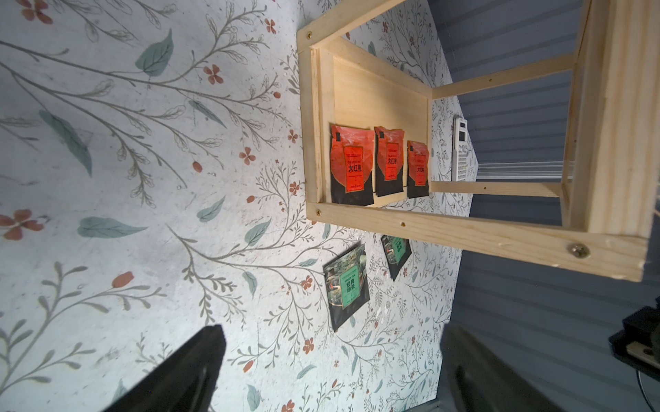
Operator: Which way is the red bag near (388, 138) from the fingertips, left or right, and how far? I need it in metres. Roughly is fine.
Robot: right by 0.08 m
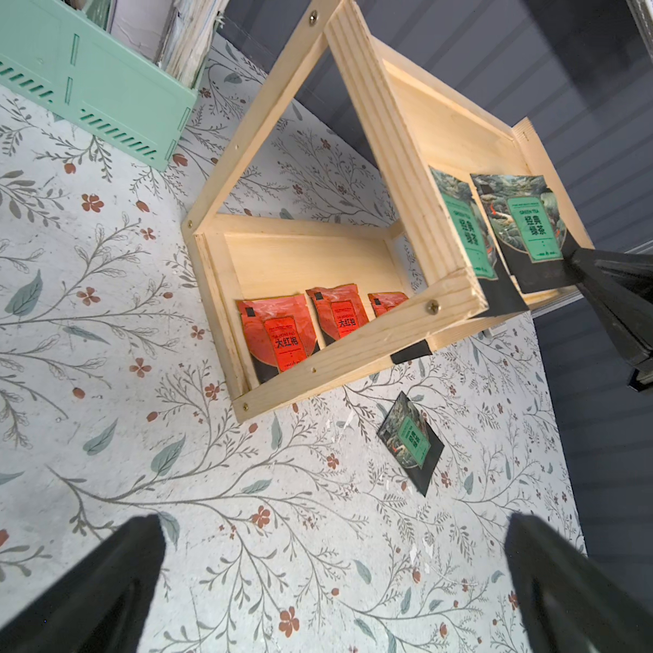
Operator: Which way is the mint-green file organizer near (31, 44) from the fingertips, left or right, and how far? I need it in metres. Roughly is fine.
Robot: left by 0.22 m
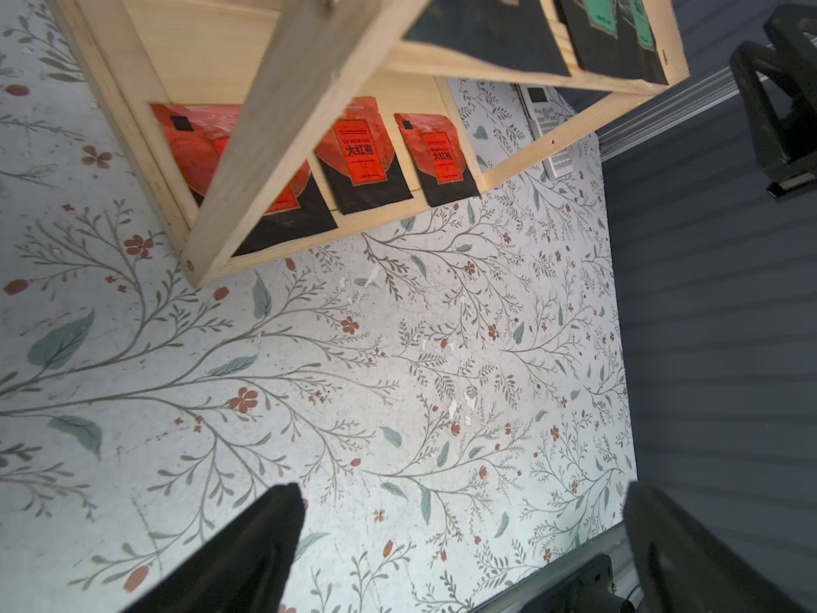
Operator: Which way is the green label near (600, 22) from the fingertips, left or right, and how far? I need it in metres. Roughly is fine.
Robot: right by 0.07 m
